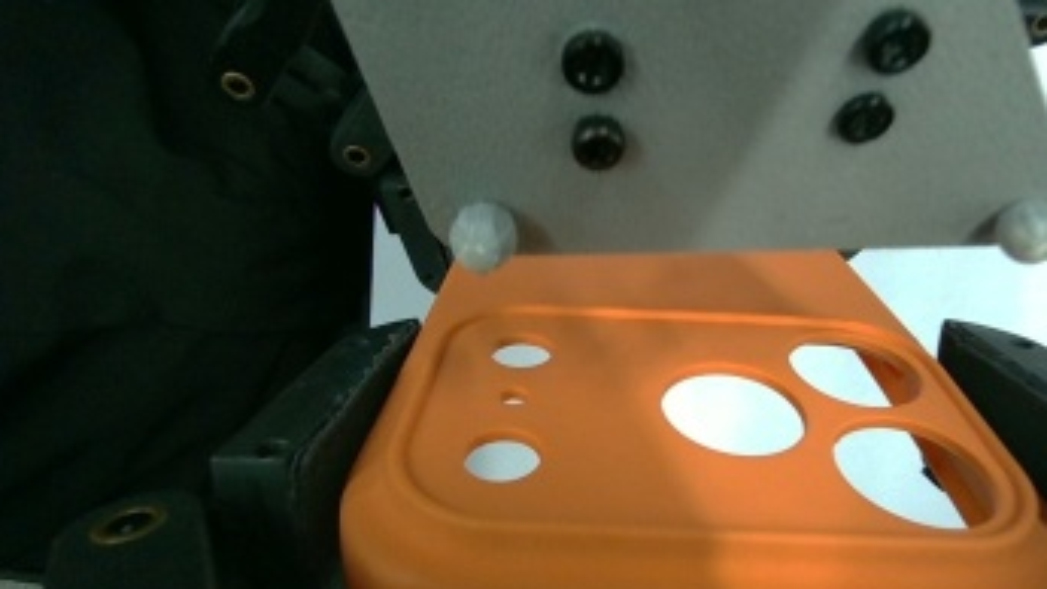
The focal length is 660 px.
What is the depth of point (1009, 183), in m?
0.06
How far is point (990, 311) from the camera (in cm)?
24.6
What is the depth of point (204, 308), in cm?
25.3
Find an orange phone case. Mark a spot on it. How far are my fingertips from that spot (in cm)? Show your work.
Where the fingertips would meet: at (673, 353), depth: about 11.2 cm
Orange phone case: at (672, 557), depth: about 5.6 cm
Ahead = object depth - fingertip depth = 5.6 - 11.2 = -5.6 cm
Right of the fingertips: about -0.4 cm
Down from the fingertips: about 1.4 cm
Distance = sqrt(ahead^2 + right^2 + down^2) = sqrt((-5.6)^2 + (-0.4)^2 + 1.4^2) = 5.8 cm
